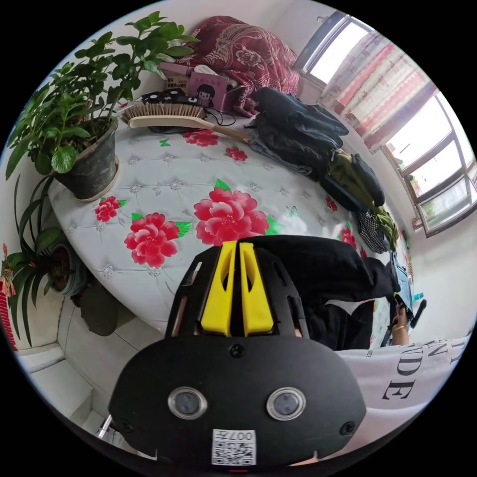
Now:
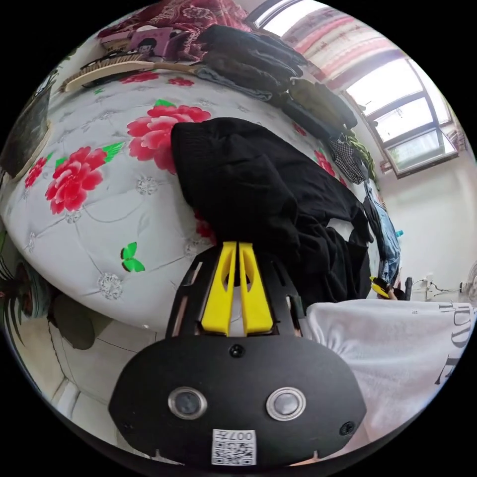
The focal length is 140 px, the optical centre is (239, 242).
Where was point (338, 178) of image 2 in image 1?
[359, 251]
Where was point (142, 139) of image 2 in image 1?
[206, 224]
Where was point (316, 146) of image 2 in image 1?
[344, 220]
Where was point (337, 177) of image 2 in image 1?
[358, 250]
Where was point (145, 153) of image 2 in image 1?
[207, 238]
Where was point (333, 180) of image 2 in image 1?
[351, 257]
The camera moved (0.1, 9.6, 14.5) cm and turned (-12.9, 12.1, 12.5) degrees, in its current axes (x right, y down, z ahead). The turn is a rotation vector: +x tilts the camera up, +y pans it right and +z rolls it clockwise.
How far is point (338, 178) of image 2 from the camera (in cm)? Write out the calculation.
Same point in image 1: (359, 251)
Lens distortion: too large to triangulate
Estimated depth ≈ 55.4 cm
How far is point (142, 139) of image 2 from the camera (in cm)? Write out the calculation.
Same point in image 1: (206, 224)
Lens distortion: too large to triangulate
Estimated depth ≈ 18.4 cm
